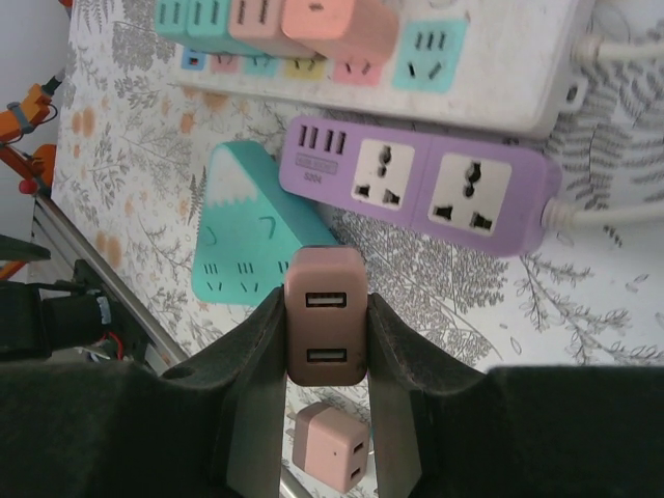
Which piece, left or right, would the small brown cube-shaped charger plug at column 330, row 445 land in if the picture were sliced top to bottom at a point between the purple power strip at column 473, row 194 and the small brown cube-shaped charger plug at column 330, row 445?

left

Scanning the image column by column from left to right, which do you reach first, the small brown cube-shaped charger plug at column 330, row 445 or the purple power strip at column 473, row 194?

the small brown cube-shaped charger plug

